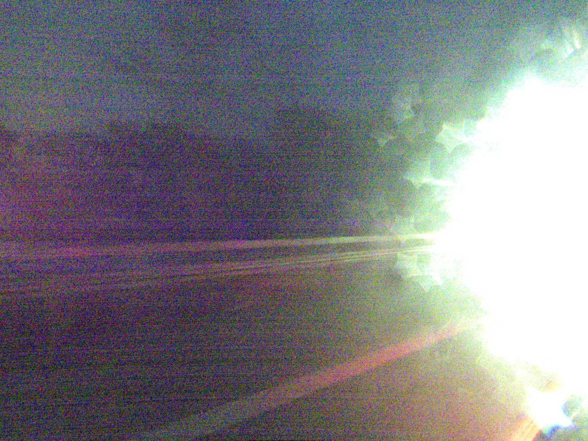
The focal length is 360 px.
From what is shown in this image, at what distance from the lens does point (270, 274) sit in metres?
8.51

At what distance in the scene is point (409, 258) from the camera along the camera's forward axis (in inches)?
473

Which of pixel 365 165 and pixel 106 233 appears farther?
pixel 365 165

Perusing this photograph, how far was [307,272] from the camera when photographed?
30.4 feet

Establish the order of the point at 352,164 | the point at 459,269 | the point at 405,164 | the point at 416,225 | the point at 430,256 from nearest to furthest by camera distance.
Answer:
the point at 459,269 < the point at 430,256 < the point at 416,225 < the point at 352,164 < the point at 405,164

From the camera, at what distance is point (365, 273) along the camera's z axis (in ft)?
33.6

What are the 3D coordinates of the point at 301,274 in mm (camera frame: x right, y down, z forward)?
(195, 1305, 9182)

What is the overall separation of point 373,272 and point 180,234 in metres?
8.52

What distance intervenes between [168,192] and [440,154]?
24717 mm

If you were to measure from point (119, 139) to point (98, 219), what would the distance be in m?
3.61

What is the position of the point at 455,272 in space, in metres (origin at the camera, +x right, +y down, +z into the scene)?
(5.00, 1.55, 11.41)

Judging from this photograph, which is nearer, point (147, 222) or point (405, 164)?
point (147, 222)

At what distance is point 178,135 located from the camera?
577 inches

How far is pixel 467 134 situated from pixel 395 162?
43.8 m

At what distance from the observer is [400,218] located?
82.4ft

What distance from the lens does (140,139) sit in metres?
14.8

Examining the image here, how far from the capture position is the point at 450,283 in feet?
30.7

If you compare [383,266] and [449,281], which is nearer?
[449,281]

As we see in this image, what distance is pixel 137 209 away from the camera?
1365 centimetres

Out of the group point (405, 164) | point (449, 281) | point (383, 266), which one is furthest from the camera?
point (405, 164)

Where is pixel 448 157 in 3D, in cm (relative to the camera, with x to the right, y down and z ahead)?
(1340, -531, 3199)

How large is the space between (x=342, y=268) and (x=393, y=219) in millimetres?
15413

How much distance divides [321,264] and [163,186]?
8025mm
